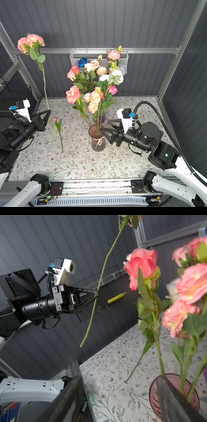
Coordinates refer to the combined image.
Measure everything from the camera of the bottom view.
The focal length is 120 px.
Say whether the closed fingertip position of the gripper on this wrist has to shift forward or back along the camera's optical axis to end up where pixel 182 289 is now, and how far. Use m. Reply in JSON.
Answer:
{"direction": "forward", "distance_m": 0.069}

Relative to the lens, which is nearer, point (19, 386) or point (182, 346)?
point (182, 346)

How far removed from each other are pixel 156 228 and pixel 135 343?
0.649 meters

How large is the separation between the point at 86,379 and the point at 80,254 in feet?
2.125

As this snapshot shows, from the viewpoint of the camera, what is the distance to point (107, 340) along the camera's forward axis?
881 mm

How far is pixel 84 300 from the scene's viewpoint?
33.3 centimetres

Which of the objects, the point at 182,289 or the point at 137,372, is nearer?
the point at 182,289

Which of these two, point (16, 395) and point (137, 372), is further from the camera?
point (137, 372)

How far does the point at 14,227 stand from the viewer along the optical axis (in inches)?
21.69

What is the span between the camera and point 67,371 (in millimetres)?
787

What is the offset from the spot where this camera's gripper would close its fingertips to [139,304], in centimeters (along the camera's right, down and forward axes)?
(5.4, -7.2, 11.1)

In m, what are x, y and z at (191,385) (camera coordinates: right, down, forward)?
(0.183, 0.131, 0.219)

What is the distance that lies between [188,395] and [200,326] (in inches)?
6.15

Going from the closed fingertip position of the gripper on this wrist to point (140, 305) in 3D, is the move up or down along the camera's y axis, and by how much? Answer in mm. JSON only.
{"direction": "up", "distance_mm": 70}

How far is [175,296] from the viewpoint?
21.8 cm

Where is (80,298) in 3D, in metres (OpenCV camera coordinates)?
(-0.063, -0.054, 0.343)

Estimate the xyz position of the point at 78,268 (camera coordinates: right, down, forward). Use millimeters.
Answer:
(-133, -264, 681)

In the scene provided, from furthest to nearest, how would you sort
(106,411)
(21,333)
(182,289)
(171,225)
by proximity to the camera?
(21,333)
(171,225)
(106,411)
(182,289)

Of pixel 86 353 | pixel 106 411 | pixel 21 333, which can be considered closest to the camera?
pixel 106 411

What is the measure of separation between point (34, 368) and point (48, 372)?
0.083 meters

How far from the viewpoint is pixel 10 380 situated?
1.455ft

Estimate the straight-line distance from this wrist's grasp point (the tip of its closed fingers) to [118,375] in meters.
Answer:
0.543

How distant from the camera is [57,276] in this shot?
0.332m

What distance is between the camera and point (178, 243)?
0.546 m

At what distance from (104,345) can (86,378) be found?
0.272 meters

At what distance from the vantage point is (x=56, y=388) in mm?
462

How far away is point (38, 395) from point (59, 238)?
649 millimetres
